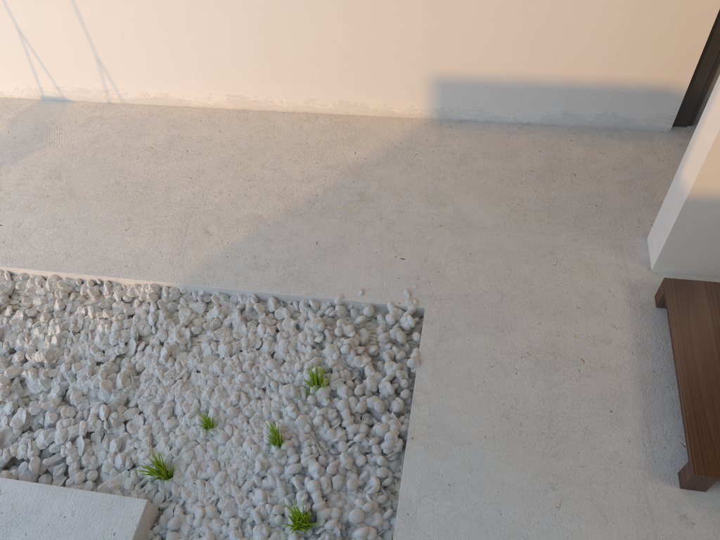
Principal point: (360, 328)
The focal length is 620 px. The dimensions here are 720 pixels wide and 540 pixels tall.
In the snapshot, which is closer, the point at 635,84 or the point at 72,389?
the point at 72,389

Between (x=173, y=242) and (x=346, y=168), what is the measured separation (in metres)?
0.79

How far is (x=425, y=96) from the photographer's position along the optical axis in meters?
2.73

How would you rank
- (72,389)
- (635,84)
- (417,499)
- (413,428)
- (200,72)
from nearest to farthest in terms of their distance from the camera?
1. (417,499)
2. (413,428)
3. (72,389)
4. (635,84)
5. (200,72)

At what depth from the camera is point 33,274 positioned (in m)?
2.44

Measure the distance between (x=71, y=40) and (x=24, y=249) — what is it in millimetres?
1037

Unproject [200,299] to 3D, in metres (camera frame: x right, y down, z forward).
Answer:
(-0.59, -0.11, 2.30)

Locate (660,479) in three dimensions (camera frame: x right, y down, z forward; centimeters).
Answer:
(86, 43, 177)

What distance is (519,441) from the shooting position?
1869 mm

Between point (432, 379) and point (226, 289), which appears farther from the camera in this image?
point (226, 289)

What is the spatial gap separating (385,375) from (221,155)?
1351 millimetres

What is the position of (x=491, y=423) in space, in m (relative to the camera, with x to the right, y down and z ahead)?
(0.40, 0.29, 1.91)

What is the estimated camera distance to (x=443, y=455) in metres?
1.86

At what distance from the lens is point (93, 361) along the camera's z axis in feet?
7.12

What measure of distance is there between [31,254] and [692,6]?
267 cm

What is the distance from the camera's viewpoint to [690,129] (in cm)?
266

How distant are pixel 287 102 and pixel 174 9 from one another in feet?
1.95

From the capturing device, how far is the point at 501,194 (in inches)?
98.5

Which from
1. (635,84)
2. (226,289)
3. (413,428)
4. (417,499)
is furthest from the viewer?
(635,84)

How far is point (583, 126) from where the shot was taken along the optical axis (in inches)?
107

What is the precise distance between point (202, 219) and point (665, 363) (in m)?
1.80

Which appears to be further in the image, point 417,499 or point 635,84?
point 635,84

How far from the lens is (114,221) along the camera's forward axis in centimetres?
255
